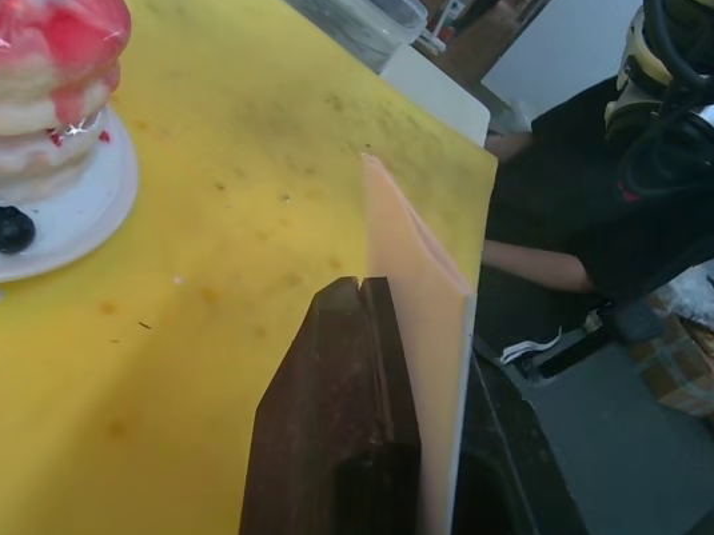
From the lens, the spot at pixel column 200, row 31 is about 12.1 inches away.
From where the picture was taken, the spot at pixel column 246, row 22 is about 13.9 inches away.
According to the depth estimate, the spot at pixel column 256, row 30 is 14.0 inches from the camera.
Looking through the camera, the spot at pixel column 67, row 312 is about 6.0 inches away.
